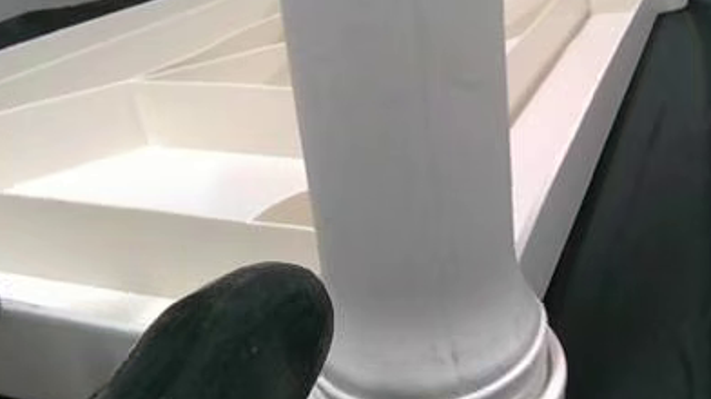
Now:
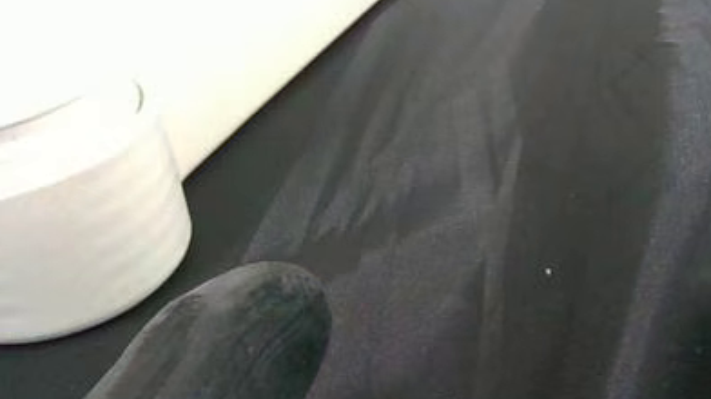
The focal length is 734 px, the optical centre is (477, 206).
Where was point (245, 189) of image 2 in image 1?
hidden
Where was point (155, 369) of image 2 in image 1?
on the gripper
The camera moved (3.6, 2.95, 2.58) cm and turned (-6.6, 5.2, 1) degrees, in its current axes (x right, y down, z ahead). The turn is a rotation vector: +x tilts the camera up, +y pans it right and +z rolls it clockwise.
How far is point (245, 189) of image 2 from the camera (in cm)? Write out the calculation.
Same point in image 1: hidden, so can't triangulate
Estimated depth ≈ 17.3 cm
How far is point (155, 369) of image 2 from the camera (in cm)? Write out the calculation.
Same point in image 1: it moves with the camera, so can't triangulate
Estimated depth ≈ 6.8 cm
